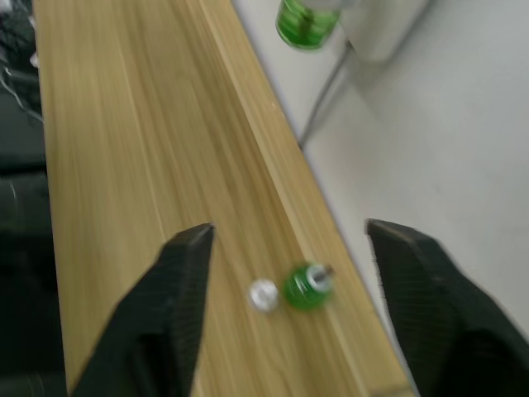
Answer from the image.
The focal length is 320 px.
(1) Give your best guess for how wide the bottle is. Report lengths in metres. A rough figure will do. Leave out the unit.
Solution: 0.05
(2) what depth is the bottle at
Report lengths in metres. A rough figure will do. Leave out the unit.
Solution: 0.30
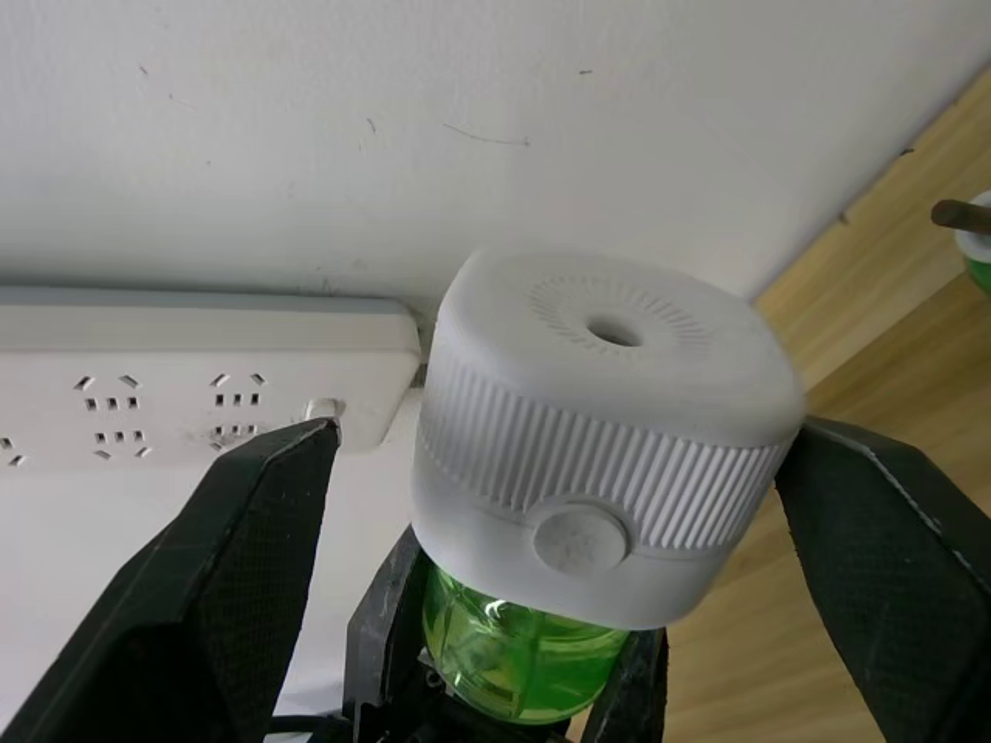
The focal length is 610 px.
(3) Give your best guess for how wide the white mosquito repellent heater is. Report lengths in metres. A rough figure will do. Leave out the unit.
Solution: 0.05
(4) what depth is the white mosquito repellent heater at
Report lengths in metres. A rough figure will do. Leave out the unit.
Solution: 0.08
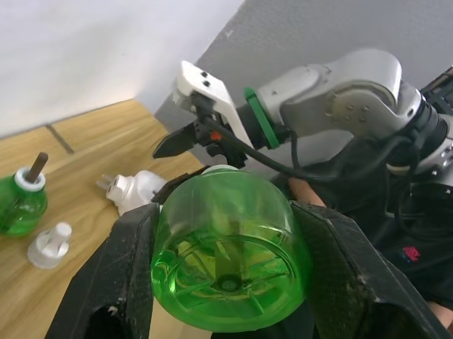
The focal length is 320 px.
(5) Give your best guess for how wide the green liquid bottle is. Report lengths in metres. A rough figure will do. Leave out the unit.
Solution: 0.04
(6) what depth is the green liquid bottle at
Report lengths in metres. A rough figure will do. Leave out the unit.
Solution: 0.08
